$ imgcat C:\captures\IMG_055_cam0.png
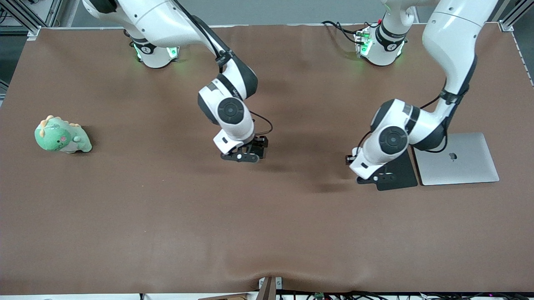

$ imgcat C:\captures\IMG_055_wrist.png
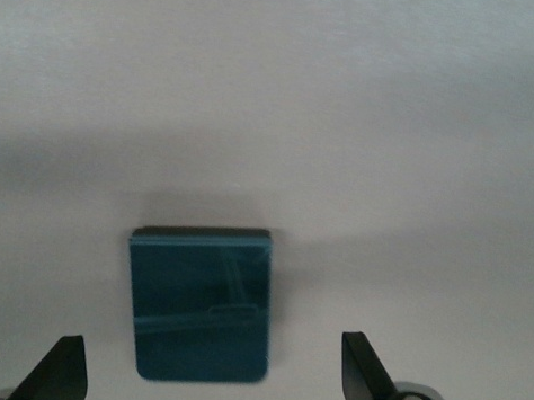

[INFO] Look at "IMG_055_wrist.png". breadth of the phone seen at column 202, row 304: 2.7 inches
